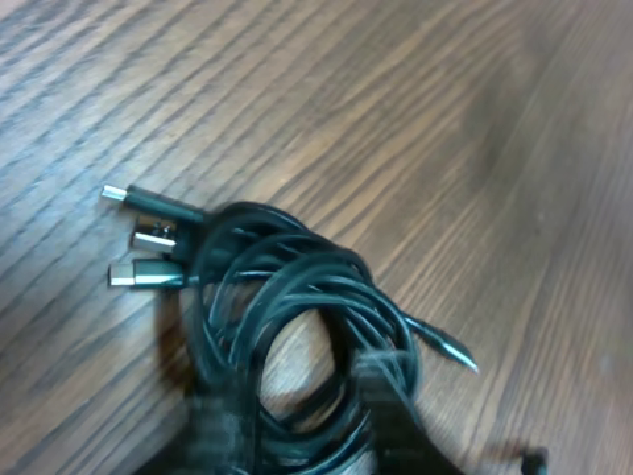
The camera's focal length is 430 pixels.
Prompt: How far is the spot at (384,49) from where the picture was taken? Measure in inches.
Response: Approximately 8.6 inches.

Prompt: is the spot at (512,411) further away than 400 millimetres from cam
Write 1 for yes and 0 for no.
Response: 0

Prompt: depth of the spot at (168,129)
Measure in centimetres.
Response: Roughly 15.6 centimetres.

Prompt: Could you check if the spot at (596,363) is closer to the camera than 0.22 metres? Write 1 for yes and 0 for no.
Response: 0

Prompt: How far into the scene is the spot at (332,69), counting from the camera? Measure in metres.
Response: It's roughly 0.199 metres from the lens.

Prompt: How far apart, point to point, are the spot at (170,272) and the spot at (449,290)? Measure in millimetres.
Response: About 144 millimetres.

